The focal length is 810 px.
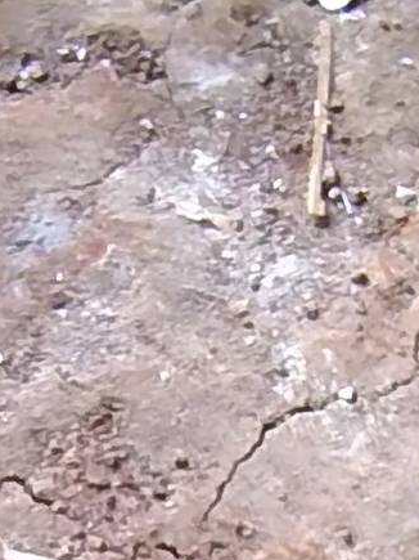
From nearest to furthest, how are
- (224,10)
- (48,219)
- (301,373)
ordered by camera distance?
(301,373) < (48,219) < (224,10)

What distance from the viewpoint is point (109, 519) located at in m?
0.545

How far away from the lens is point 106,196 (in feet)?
2.164

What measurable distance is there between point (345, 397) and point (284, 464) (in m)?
0.066

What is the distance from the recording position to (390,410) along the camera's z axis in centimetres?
56.9

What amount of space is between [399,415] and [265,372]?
0.329 ft

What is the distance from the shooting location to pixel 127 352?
0.596 meters

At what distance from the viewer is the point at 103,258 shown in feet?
2.077

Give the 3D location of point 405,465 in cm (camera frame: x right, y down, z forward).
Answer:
(13.5, 12.7, 54.6)

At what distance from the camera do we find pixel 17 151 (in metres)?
0.677

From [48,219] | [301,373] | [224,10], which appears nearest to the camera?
[301,373]

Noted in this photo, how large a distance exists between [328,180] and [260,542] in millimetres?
294

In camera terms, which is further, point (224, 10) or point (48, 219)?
point (224, 10)

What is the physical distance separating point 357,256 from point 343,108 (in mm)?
142

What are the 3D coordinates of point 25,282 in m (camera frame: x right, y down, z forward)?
(-0.136, 0.002, 0.630)

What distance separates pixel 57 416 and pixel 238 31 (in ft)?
1.214

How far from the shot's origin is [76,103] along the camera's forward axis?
27.30 inches

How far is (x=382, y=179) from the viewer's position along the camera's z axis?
0.662 metres

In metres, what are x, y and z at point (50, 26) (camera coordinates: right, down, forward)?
(-0.136, -0.220, 0.730)

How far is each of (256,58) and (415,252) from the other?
22.8 cm

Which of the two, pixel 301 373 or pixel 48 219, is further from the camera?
pixel 48 219

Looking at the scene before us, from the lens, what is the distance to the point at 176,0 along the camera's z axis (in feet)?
2.403
